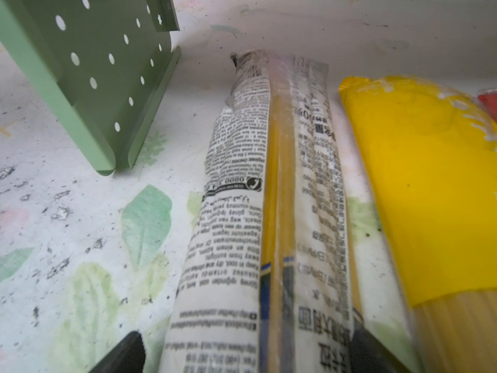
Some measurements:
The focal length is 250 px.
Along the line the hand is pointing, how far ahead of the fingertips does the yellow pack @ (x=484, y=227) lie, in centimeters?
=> about 1.8 centimeters
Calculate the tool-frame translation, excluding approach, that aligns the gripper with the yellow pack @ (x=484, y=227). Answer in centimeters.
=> right 9.3 centimeters, up 3.8 centimeters
